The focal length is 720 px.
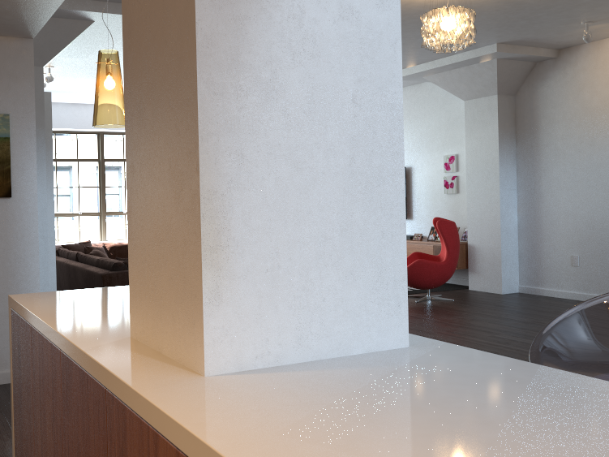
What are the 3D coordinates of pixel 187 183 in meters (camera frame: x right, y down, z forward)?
(-0.28, -0.11, 1.74)

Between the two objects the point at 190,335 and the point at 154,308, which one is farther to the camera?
the point at 154,308

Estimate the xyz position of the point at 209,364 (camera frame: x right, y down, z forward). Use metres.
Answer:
(-0.22, 0.32, 1.69)

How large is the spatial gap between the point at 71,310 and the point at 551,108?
748cm

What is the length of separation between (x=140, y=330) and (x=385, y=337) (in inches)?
28.3

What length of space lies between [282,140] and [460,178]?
885cm

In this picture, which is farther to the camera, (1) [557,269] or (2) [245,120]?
(1) [557,269]

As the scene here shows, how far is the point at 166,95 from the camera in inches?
72.6

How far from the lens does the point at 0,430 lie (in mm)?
4054

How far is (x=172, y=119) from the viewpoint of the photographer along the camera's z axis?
1813mm

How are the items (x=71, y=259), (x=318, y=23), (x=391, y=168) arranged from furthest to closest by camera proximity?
(x=71, y=259)
(x=391, y=168)
(x=318, y=23)

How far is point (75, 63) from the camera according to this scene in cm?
856

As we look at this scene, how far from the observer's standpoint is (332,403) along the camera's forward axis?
146 cm

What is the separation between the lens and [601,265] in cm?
841

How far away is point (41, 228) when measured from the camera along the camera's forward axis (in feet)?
21.1

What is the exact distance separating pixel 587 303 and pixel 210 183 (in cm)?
116

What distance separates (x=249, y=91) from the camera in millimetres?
1728

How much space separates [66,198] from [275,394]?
11.4 metres

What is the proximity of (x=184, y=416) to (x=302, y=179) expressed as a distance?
0.68m

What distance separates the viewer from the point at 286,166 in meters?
1.78

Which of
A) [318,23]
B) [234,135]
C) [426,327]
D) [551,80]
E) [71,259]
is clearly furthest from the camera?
[71,259]

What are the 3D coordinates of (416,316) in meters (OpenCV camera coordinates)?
(1.19, 0.93, 7.76)

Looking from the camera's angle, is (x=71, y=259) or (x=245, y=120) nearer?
(x=245, y=120)
